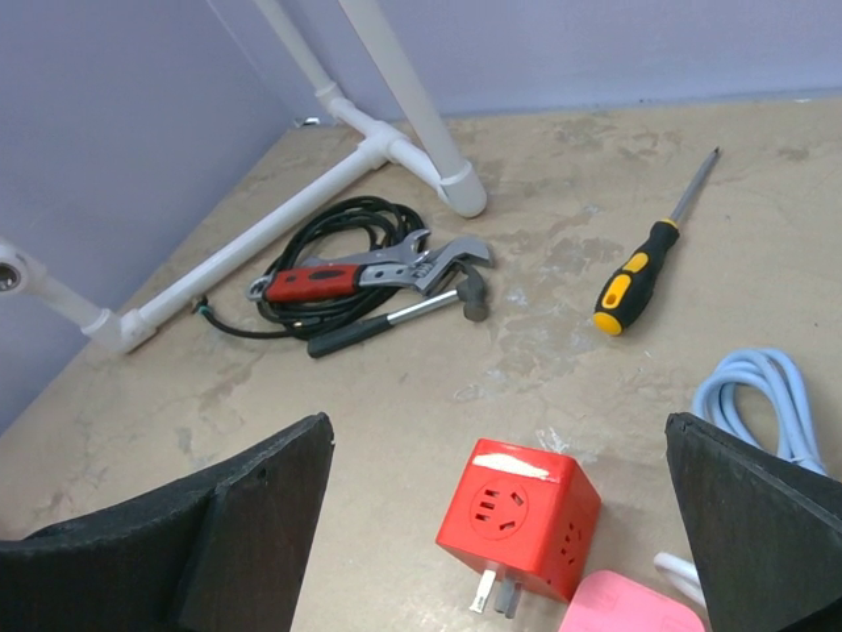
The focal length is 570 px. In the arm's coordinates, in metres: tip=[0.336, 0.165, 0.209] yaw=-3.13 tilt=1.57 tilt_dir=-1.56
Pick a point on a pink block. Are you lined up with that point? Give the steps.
Pink block: at (613, 605)
Where the gripper would land if lowered vertically: (648, 627)
Gap right in the picture ≈ -0.013 m
Gap up in the picture ≈ 0.007 m
Picture right, in the arm's axes = (cos(yaw), sin(yaw)) = (cos(-3.13), sin(-3.13)) = (-1.000, -0.012)
Picture up, in the arm's axes = (-sin(yaw), cos(yaw)) = (0.012, -1.000)
Move = gap right × picture right + gap up × picture up = -0.013 × (-1.000, -0.012) + 0.007 × (0.012, -1.000) = (0.013, -0.007) m
New position = tip + move = (0.336, 0.165) + (0.013, -0.007) = (0.349, 0.158) m
Distance to move = √(0.013² + (-0.007)²) = 0.015 m
Lined up (within 0.02 m)? 0.015 < 0.02, so yes
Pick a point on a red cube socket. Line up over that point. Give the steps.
Red cube socket: at (517, 529)
Where the gripper would land if lowered vertically: (648, 627)
Gap right in the picture ≈ -0.045 m
Gap up in the picture ≈ 0.032 m
Picture right, in the arm's axes = (cos(yaw), sin(yaw)) = (cos(-3.13), sin(-3.13)) = (-1.000, -0.012)
Picture up, in the arm's axes = (-sin(yaw), cos(yaw)) = (0.012, -1.000)
Move = gap right × picture right + gap up × picture up = -0.045 × (-1.000, -0.012) + 0.032 × (0.012, -1.000) = (0.045, -0.031) m
New position = tip + move = (0.336, 0.165) + (0.045, -0.031) = (0.381, 0.134) m
Distance to move = √(0.045² + (-0.031)²) = 0.055 m
Lined up to begin with (within 0.02 m)? 0.055 ≥ 0.02, so no
